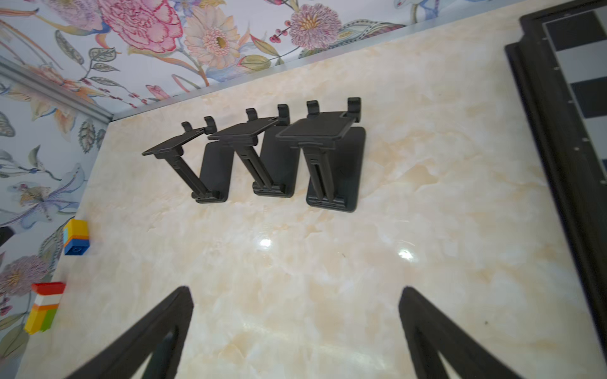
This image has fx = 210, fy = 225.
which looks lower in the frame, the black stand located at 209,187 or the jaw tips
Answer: the jaw tips
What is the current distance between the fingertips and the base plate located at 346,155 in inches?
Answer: 9.1 inches
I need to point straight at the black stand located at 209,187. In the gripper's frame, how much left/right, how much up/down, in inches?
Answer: left: 6.5 inches and down: 3.8 inches
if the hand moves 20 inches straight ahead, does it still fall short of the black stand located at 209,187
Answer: no
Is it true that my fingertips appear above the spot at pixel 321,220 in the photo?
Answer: no
